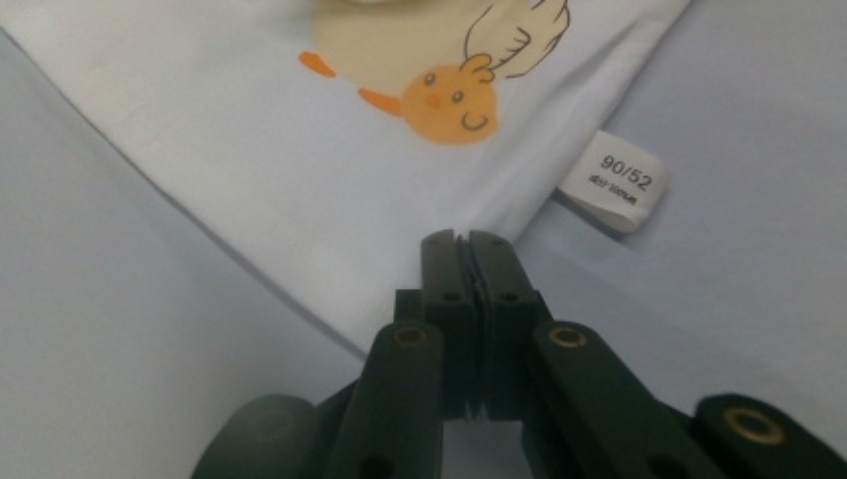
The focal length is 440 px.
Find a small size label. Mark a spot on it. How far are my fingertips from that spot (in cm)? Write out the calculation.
Where the fingertips would meet: at (457, 264), depth ≈ 11.2 cm
Small size label: at (614, 180), depth ≈ 11.4 cm
Ahead = object depth − fingertip depth = 11.4 − 11.2 = 0.2 cm
Right of the fingertips ≈ 4.2 cm
Down from the fingertips ≈ -2.2 cm
Straight-line distance = √(ahead² + right² + down²) = √(0.2² + 4.2² + (-2.2)²) = 4.7 cm
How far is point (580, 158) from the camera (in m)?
0.118
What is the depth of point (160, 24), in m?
0.169
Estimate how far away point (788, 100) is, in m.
0.120
